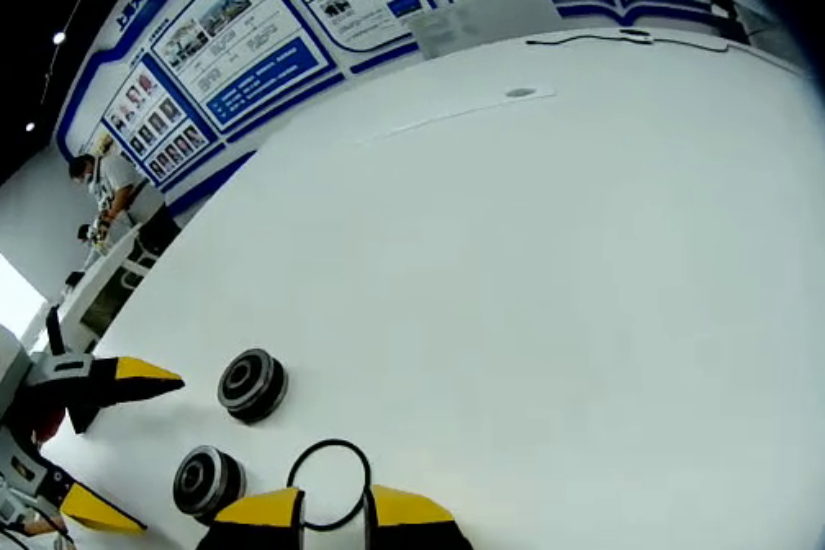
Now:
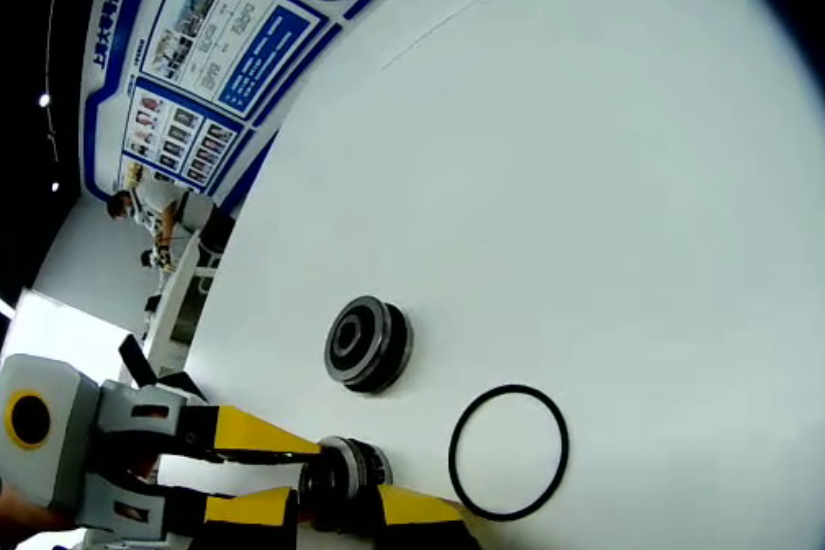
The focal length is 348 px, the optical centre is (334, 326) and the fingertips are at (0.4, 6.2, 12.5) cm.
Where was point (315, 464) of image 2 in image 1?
[189, 465]
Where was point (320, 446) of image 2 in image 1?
[197, 451]
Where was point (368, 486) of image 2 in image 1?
[225, 495]
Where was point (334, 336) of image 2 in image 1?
[229, 372]
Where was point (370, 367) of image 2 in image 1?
[249, 402]
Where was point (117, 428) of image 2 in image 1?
[42, 380]
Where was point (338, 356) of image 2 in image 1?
[228, 387]
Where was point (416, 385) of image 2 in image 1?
[280, 424]
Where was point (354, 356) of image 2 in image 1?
[240, 390]
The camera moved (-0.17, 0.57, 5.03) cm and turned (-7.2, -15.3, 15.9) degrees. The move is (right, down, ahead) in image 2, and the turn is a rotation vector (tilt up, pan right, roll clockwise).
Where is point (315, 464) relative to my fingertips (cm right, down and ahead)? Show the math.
In image 1: (189, 465)
Lens distortion: too large to triangulate
Depth by eye ≈ 13.6 cm
Right of the camera ≈ -0.8 cm
Down from the camera ≈ 5.7 cm
From the fingertips = (right, down, depth) - fingertips = (-0.8, 5.7, 13.6) - (0.4, 6.2, 12.5) = (-1.2, -0.5, 1.1) cm
Is that point where the fingertips would close? maybe
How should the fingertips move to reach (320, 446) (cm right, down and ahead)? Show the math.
In image 1: (197, 451)
Lens distortion: too large to triangulate
Depth by eye ≈ 14.2 cm
Right of the camera ≈ -0.6 cm
Down from the camera ≈ 5.1 cm
From the fingertips = (right, down, depth) - fingertips = (-0.6, 5.1, 14.2) - (0.4, 6.2, 12.5) = (-1.0, -1.1, 1.7) cm
Is that point where the fingertips would close? no
